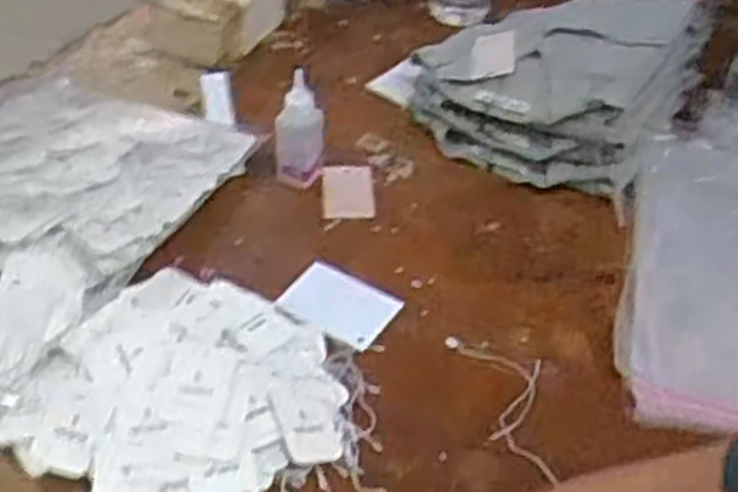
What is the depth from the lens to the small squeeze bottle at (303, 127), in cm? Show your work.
Edge pixels: (299, 67), (299, 188)
Actual size across the view: about 12.4 cm
Apparent size = 188 - 67 = 121 px
Focal length: about 1000 px
Distance from the camera = focal length * actual size / apparent size = 1000 * 12.4 / 121 = 102.5 cm
